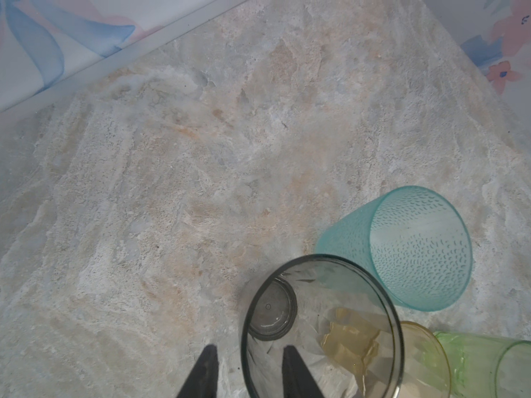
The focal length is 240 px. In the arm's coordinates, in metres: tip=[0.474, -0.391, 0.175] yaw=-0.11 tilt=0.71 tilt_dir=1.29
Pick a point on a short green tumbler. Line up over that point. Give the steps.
Short green tumbler: pixel (485, 385)
Spot straight below the gripper: (231, 307)
Offset right in the picture ≈ 0.219 m
Offset up in the picture ≈ -0.059 m
Picture right, in the arm's axes = (cos(yaw), sin(yaw)) = (cos(-0.11), sin(-0.11)) = (0.994, -0.110)
Picture up, in the arm's axes = (-sin(yaw), cos(yaw)) = (0.110, 0.994)
Move = offset right × picture right + offset up × picture up = 0.219 × (0.994, -0.110) + (-0.059) × (0.110, 0.994) = (0.211, -0.083) m
New position = tip + move = (0.474, -0.391) + (0.211, -0.083) = (0.685, -0.474) m
Length of the move = √(0.211² + (-0.083)²) = 0.227 m
Lined up already (within 0.02 m)? 0.227 ≥ 0.02, so no
